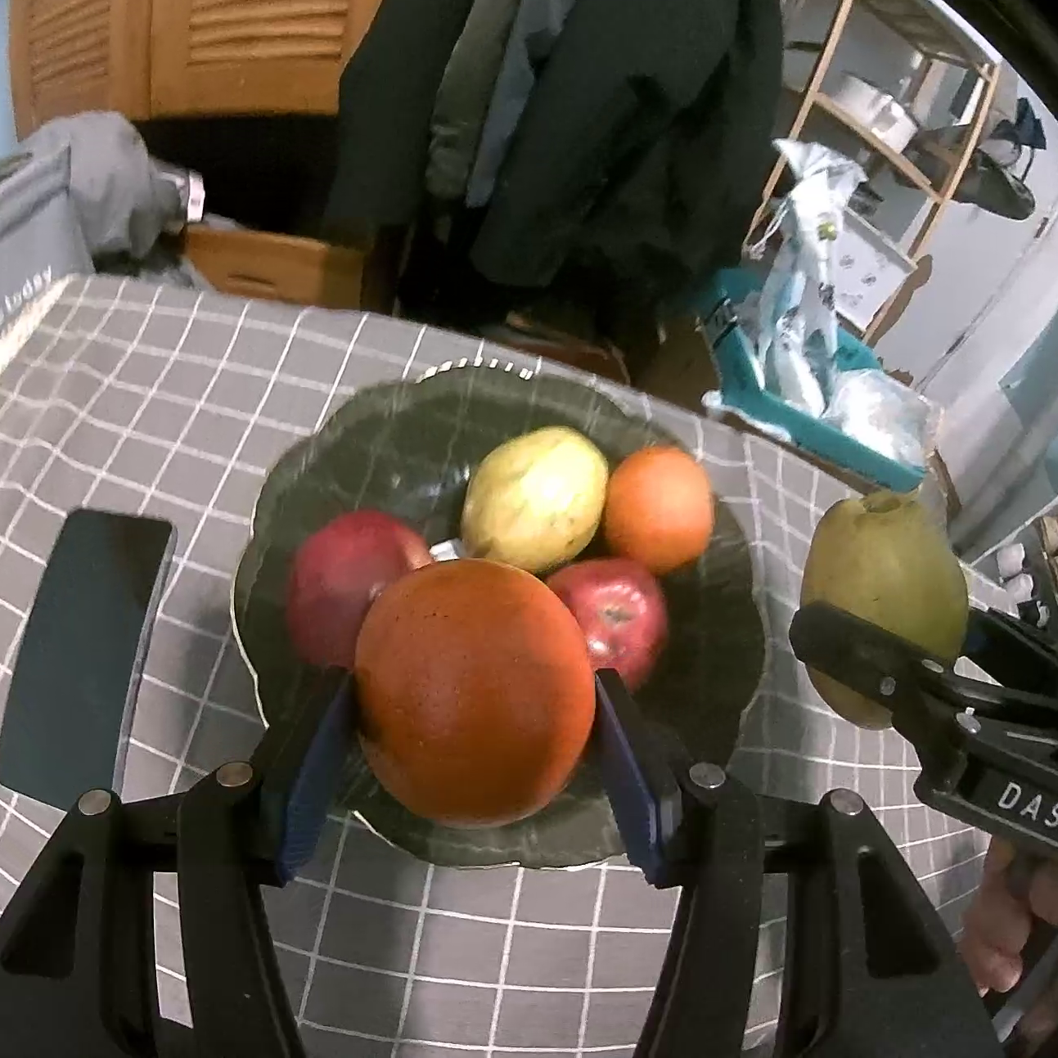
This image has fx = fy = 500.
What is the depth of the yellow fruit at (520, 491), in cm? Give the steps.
Real span ≈ 6.3 cm
Endpoints: (470, 478), (601, 513)
Span in pixels = √((601 − 470)² + (513 − 478)²) = 136 px
Distance = focal length × real span / span in pixels = 500 × 6.3 / 136 = 23.2 cm
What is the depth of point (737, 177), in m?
0.37
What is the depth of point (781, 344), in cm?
46.9
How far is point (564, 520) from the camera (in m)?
0.22
